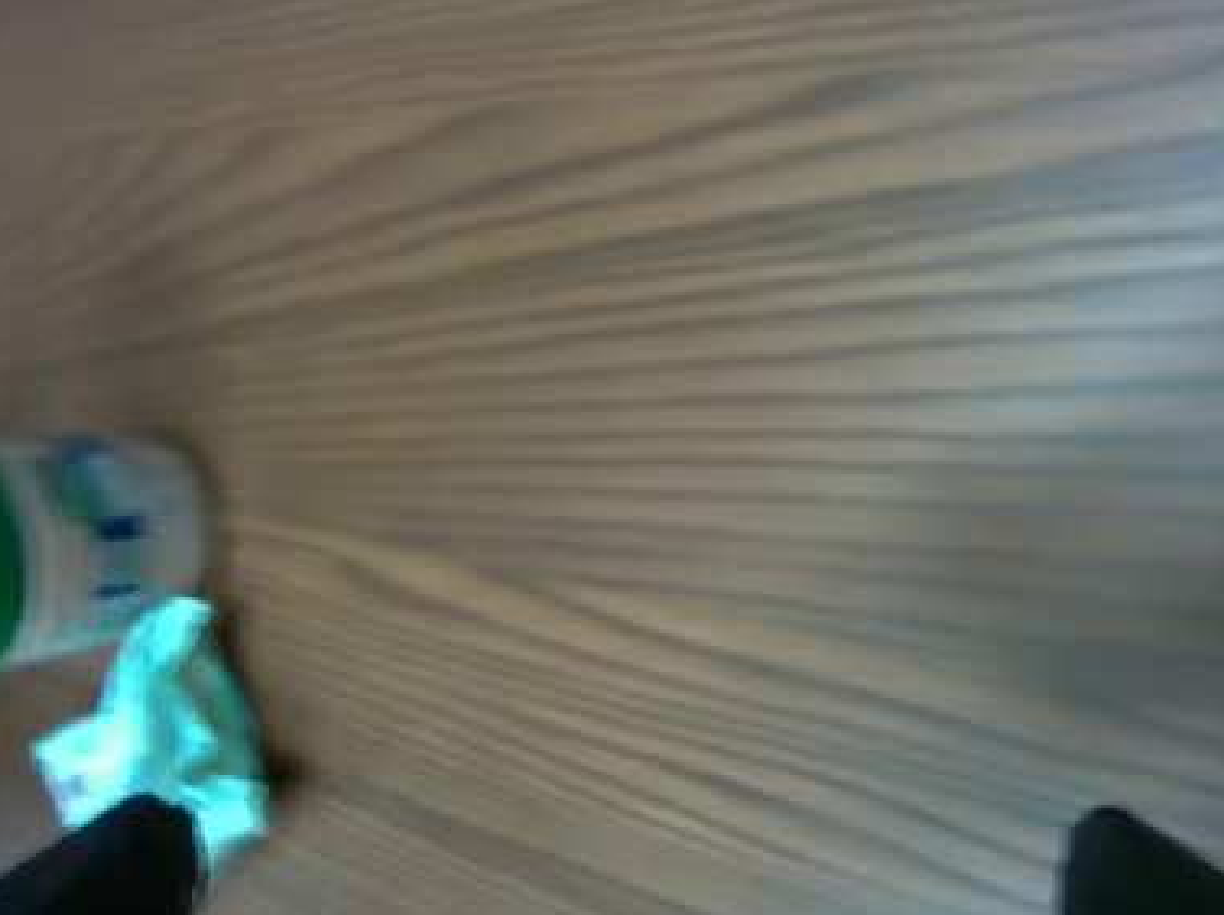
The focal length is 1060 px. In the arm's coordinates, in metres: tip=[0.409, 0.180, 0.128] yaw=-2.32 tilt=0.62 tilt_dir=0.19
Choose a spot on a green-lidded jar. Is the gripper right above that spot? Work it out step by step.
Green-lidded jar: pixel (4, 543)
Where the gripper would land: (993, 603)
Gap right in the image ≈ -0.239 m
Gap up in the image ≈ 0.002 m
Image right, in the arm's axes = (cos(yaw), sin(yaw)) = (cos(-2.32), sin(-2.32)) = (-0.681, -0.732)
Image up, in the arm's axes = (-sin(yaw), cos(yaw)) = (0.732, -0.681)
Move = gap right × image right + gap up × image up = -0.239 × (-0.681, -0.732) + 0.002 × (0.732, -0.681) = (0.164, 0.174) m
Goal = tip + move = (0.409, 0.180) + (0.164, 0.174) = (0.573, 0.354) m
Length of the move = √(0.164² + 0.174²) = 0.239 m
Lined up (within 0.02 m)? 0.239 ≥ 0.02, so no
